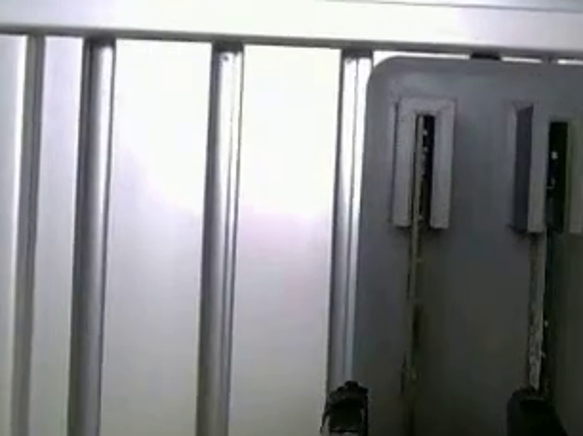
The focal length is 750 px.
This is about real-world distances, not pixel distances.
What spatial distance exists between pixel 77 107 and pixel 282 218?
7.1cm

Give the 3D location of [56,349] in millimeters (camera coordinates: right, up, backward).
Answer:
(-71, -40, -239)

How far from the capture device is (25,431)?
24.1 cm

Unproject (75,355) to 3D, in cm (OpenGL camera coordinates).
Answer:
(-6.6, -4.2, -24.0)

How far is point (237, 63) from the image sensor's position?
23.4 cm

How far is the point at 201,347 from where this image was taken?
9.33 inches

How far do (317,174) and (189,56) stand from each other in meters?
0.053

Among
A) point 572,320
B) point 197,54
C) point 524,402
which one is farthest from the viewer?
point 197,54

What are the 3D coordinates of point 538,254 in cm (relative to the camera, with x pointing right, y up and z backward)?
(7.0, -1.0, -20.6)

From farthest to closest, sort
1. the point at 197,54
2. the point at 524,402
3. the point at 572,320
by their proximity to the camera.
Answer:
1. the point at 197,54
2. the point at 572,320
3. the point at 524,402

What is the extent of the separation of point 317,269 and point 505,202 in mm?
61

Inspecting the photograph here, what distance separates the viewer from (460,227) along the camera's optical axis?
0.215 m

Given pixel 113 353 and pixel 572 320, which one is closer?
pixel 572 320

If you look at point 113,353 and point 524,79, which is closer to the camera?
point 524,79

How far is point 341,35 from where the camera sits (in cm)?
22.7

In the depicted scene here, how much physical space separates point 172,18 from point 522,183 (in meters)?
0.116

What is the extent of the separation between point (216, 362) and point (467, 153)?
100mm

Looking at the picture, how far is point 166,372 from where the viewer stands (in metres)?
0.237

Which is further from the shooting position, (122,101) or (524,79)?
(122,101)

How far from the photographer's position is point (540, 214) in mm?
195

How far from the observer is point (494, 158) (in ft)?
0.700

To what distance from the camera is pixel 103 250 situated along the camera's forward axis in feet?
0.784
